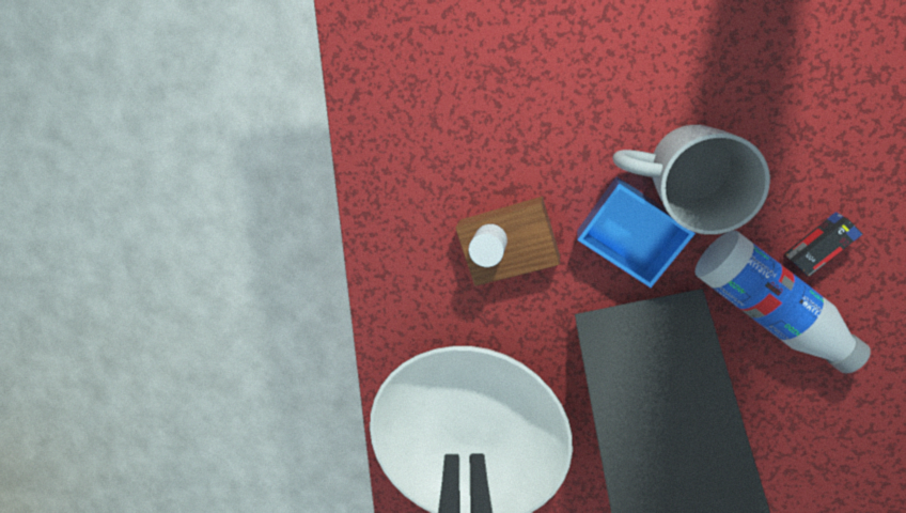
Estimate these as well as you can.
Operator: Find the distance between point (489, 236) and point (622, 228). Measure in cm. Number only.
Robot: 12.2
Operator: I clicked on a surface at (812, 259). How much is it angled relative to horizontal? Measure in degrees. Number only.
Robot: 0
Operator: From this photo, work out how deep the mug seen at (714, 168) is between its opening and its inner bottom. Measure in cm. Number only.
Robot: 8.6
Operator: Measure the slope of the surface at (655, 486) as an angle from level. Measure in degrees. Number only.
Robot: 44
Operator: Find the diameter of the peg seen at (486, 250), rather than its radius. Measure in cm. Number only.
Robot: 2.8
